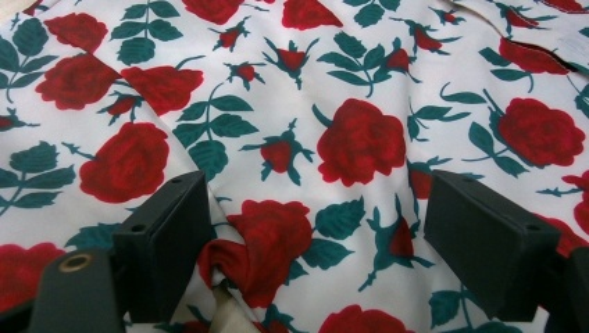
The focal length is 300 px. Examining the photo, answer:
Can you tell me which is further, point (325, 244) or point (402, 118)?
point (402, 118)

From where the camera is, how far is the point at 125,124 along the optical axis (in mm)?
127

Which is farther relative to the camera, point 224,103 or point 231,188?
point 224,103

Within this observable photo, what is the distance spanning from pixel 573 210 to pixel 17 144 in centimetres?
21.7

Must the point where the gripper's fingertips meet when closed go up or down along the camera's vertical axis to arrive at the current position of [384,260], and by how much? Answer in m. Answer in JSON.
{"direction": "down", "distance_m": 0.025}

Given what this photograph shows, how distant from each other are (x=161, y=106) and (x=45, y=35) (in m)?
0.083

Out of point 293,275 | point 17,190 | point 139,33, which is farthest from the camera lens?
point 139,33

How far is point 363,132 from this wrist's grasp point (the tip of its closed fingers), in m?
0.030

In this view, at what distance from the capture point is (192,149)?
0.402 feet

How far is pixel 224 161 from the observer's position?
116 mm

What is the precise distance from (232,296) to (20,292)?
6.0 centimetres

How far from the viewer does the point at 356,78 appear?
140 millimetres

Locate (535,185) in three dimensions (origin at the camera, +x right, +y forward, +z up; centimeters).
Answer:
(9.2, 11.5, -0.7)

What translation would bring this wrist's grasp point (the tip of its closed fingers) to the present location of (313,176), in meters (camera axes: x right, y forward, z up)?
(-0.002, 0.004, 0.004)

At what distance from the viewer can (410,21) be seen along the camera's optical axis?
0.157 m

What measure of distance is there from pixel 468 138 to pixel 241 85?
10.1 centimetres

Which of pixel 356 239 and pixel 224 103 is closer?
pixel 356 239

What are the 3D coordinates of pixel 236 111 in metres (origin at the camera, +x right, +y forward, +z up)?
(-0.025, 0.130, 0.024)

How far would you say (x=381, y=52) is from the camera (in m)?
0.147

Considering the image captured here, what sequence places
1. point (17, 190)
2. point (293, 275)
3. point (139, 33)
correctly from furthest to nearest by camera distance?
1. point (139, 33)
2. point (17, 190)
3. point (293, 275)

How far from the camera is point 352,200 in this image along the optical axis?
0.370 feet

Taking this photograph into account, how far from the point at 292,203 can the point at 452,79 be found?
0.313 feet

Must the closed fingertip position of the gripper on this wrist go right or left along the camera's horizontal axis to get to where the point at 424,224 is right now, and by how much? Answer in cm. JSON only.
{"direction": "right", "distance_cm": 3.0}

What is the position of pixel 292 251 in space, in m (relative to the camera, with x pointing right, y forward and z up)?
(-0.001, 0.091, -0.026)

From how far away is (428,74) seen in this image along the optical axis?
14.2cm

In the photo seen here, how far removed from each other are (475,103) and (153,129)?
0.140 metres

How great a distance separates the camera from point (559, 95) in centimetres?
13.5
